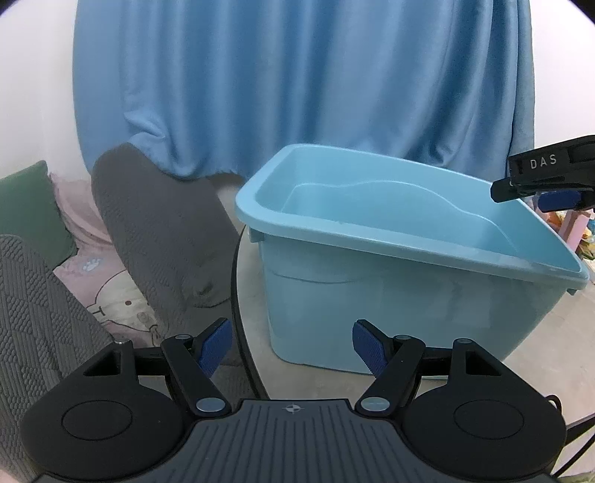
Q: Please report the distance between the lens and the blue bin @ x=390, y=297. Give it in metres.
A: 0.191 metres
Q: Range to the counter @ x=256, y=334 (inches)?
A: 12.1 inches
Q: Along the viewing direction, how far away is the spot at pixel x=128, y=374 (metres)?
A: 0.067 metres
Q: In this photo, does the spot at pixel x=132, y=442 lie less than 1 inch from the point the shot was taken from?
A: No
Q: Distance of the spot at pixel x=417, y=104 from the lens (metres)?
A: 0.588 metres
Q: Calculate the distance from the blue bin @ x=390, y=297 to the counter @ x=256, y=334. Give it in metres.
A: 0.170 metres
